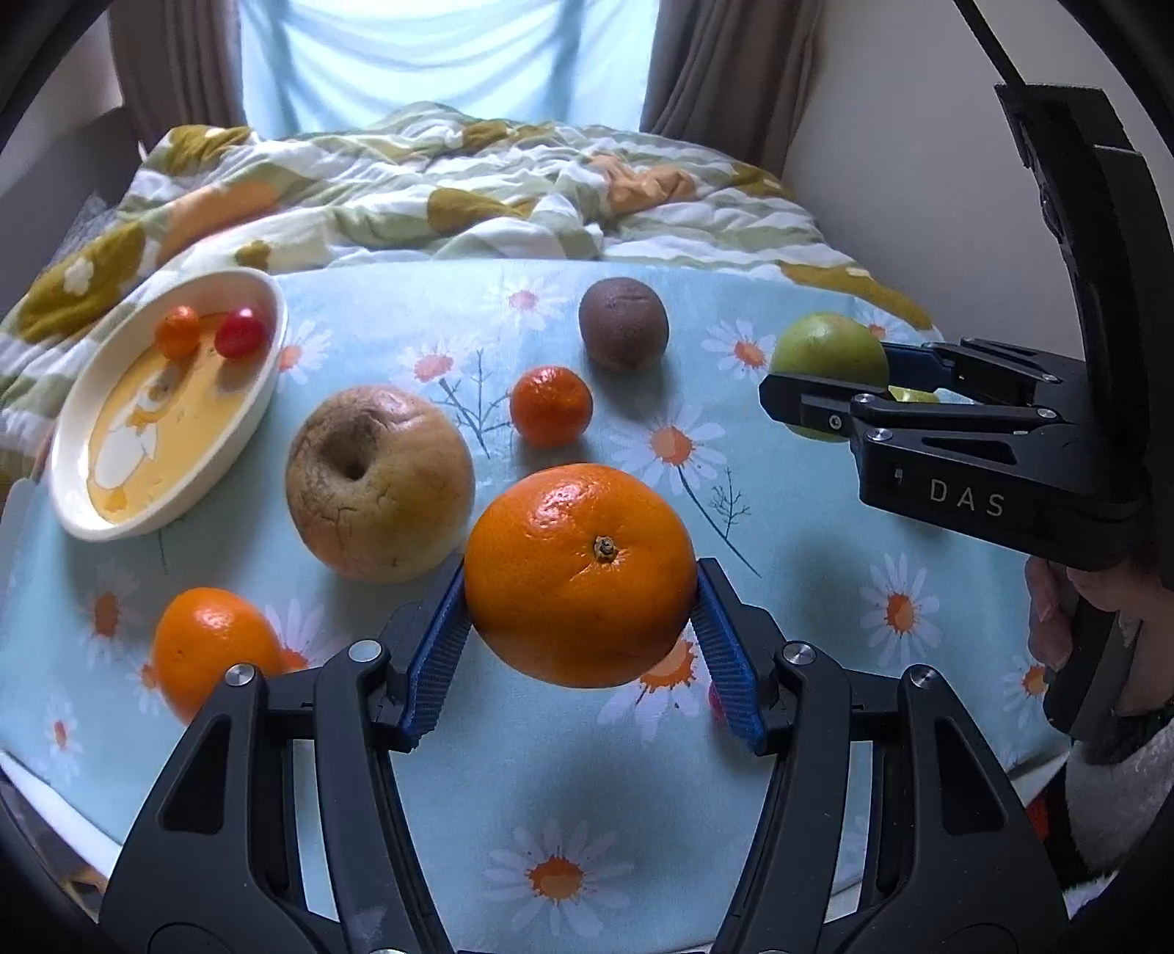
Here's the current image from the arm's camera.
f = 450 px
Input: For grasp planning purposes, which is wider in reality, the yellowish apple or the mandarin?
Output: yellowish apple
Input: Seen from the wrist camera, is moving the kiwi toward the yellowish apple a move to the right or to the left?
Output: left
Input: In comparison to the mandarin, how is the yellowish apple placed relative to the camera: farther or closer?
Output: closer
Input: Which way, left or right, should the red cherry tomato at (241, 332) be dragged across the image to reach the kiwi?
Output: right
